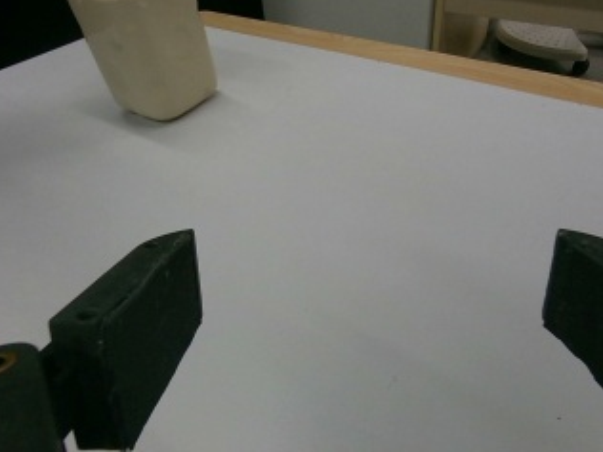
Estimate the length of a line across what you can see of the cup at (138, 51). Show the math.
Real size ~ 9.4 cm
Edge pixels: (97, 63), (204, 34)
Apparent size = sqrt((204 - 97)**2 + (63 - 34)**2) = 111 px
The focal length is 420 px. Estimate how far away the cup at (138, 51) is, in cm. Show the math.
Depth = focal length * real size / apparent size = 420 * 9.4 / 111 = 35.6 cm
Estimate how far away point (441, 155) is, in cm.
31.5
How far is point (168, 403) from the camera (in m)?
0.19
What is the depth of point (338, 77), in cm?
42.3
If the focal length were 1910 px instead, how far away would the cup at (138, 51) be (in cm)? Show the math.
Depth = focal length * real size / apparent size = 1910 * 9.4 / 111 = 161.7 cm
